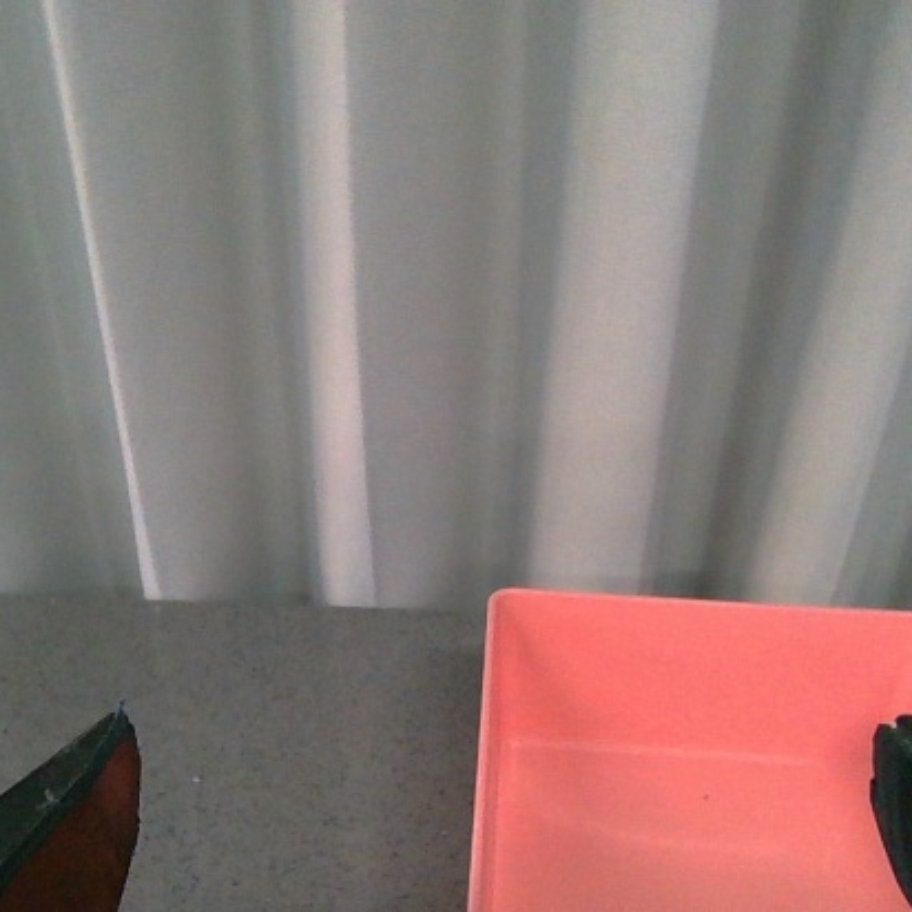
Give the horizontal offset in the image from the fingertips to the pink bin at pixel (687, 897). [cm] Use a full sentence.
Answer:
The sideways correction needed to align the end effector with the pink bin at pixel (687, 897) is 12.5 cm to the right.
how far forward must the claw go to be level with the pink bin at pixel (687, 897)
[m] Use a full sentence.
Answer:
Only counting the approach direction, the pink bin at pixel (687, 897) is forward of the fingertip plane by 0.215 m.
